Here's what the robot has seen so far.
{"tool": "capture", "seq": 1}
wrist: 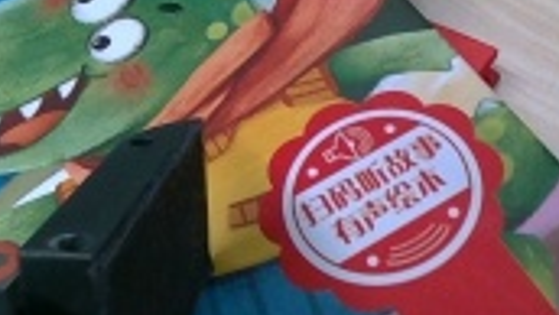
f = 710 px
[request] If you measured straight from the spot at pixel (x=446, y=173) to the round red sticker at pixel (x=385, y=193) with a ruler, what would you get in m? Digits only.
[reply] 0.009
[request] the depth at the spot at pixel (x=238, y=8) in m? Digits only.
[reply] 0.128
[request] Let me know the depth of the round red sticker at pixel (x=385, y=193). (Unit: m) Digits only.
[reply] 0.093
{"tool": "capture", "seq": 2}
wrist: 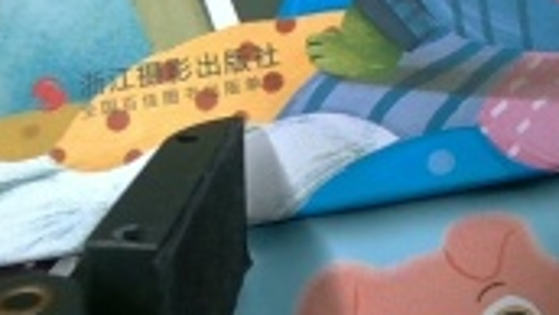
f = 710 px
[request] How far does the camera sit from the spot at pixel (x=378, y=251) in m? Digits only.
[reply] 0.110
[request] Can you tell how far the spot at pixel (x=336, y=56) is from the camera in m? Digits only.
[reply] 0.101
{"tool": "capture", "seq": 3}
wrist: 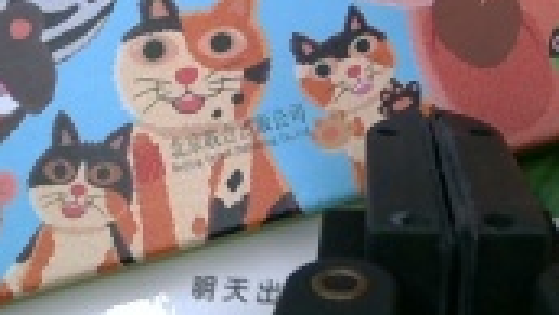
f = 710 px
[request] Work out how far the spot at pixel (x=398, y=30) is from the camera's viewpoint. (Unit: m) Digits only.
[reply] 0.096
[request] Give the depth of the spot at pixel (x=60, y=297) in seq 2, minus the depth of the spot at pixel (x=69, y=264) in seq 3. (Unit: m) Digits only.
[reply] -0.047
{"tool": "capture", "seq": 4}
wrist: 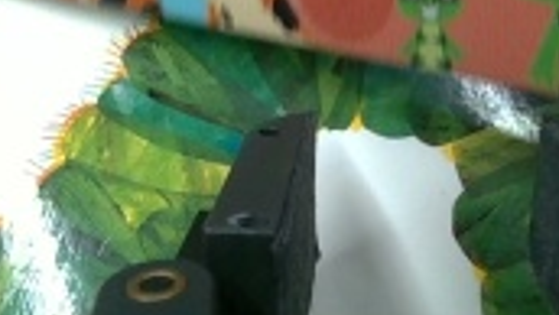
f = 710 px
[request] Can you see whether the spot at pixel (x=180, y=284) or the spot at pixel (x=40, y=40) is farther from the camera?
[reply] spot at pixel (x=40, y=40)
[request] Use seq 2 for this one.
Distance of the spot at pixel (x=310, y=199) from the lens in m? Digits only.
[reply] 0.112
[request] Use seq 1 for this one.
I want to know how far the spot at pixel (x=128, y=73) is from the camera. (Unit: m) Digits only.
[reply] 0.122
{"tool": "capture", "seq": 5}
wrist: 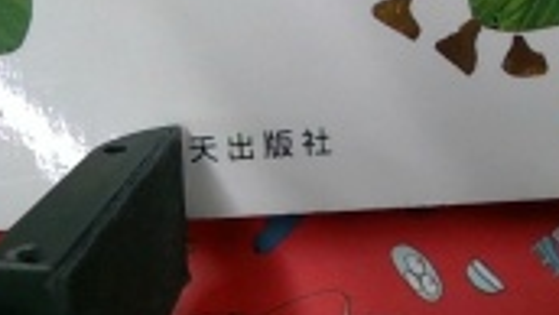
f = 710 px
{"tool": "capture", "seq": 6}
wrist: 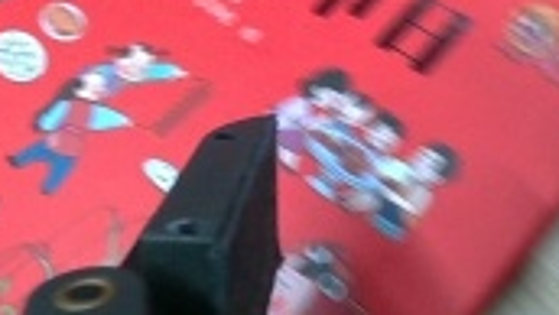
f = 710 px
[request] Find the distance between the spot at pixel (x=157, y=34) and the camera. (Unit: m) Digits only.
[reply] 0.152
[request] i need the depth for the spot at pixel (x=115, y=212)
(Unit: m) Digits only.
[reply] 0.137
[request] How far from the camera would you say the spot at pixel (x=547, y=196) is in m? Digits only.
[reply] 0.114
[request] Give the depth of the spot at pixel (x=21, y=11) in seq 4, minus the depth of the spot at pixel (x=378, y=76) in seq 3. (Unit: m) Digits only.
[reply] 0.053
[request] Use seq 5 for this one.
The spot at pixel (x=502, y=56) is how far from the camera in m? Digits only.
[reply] 0.083
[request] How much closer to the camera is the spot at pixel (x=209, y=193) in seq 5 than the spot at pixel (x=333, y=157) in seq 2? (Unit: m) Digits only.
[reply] 0.021
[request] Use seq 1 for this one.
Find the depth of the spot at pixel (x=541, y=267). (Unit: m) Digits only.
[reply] 0.083
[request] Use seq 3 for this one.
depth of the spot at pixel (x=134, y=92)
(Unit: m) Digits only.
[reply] 0.100
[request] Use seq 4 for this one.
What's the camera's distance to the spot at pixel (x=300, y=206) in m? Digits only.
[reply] 0.083
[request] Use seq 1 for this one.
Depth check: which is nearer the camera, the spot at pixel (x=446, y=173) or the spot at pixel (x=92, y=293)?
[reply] spot at pixel (x=92, y=293)
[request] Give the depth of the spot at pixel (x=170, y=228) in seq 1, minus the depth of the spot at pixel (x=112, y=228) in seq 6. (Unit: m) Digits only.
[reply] -0.056
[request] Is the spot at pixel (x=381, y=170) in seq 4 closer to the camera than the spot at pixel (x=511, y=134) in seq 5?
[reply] No
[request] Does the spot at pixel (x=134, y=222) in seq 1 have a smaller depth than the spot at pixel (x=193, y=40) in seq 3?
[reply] Yes
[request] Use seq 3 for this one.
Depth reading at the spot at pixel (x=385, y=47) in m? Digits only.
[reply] 0.096
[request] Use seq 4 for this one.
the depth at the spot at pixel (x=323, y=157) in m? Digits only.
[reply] 0.122
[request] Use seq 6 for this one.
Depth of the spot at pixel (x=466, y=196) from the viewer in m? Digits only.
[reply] 0.118
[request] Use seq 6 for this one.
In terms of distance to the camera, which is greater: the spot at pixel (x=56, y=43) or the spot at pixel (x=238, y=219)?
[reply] spot at pixel (x=56, y=43)
